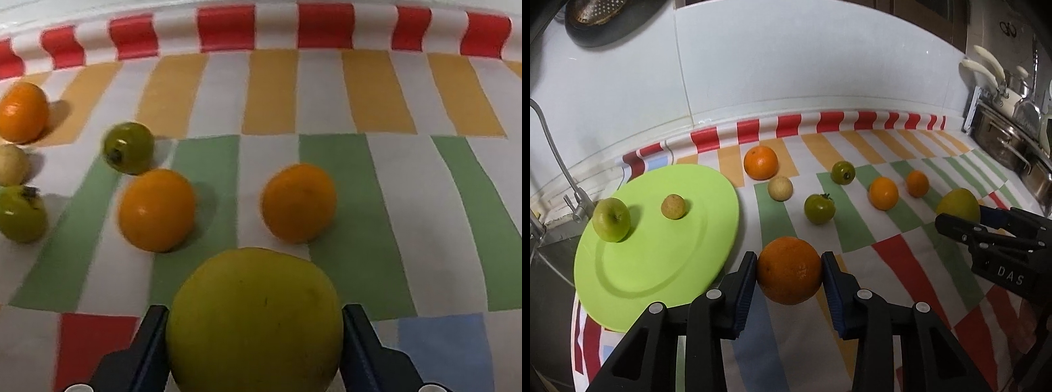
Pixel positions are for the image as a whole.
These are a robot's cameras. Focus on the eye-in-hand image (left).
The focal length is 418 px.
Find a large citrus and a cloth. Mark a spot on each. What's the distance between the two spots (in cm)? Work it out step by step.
Large citrus: at (256, 336), depth ≈ 9.0 cm
Cloth: at (486, 211), depth ≈ 18.5 cm
Gap in the image plane ≈ 11.7 cm
Depth gap = 18.5 - 9.0 = 9.5 cm
Distance = √(gap in the image plane² + depth gap²) = √(11.7² + 9.5²) = 15.1 cm
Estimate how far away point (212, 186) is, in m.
0.207
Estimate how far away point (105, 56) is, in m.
0.315
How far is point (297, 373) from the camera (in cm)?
9.0
